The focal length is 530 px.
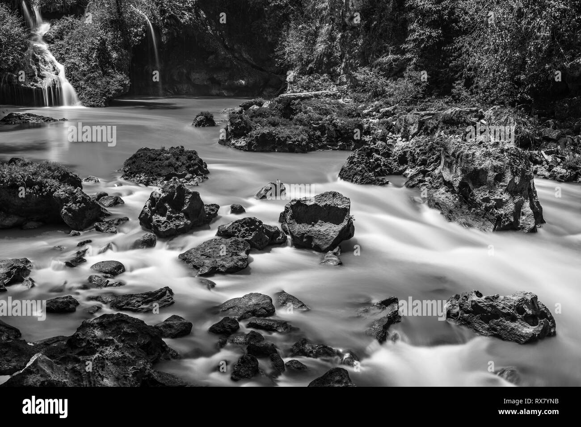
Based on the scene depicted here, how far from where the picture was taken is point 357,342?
20.5 feet

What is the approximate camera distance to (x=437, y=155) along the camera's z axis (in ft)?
42.3

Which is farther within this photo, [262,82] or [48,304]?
[262,82]

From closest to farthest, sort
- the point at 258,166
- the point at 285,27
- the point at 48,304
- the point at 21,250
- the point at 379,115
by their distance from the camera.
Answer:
the point at 48,304
the point at 21,250
the point at 258,166
the point at 379,115
the point at 285,27

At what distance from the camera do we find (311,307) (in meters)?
7.09

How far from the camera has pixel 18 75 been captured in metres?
23.8

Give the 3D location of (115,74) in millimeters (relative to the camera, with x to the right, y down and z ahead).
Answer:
(-9308, -7364, 28172)

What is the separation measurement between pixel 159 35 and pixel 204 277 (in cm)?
2889

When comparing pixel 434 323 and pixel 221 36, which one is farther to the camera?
pixel 221 36

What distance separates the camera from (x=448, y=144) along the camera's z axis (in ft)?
37.2

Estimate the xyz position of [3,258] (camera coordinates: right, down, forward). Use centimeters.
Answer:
(-438, 69, 810)

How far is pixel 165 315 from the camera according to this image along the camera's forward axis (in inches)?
265

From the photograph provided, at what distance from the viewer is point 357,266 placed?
859 centimetres

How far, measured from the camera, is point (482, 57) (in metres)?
17.7

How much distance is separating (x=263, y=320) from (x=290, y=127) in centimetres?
1147

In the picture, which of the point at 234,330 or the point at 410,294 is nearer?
the point at 234,330

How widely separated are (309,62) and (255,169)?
16374 millimetres

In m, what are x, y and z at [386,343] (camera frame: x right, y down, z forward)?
(1.15, 1.55, 6.33)

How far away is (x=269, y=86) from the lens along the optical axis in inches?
1441

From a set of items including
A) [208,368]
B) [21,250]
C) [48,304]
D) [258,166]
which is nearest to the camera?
[208,368]

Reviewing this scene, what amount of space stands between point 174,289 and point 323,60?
72.2 ft

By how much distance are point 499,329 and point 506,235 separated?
3.84m

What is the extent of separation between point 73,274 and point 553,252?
796cm
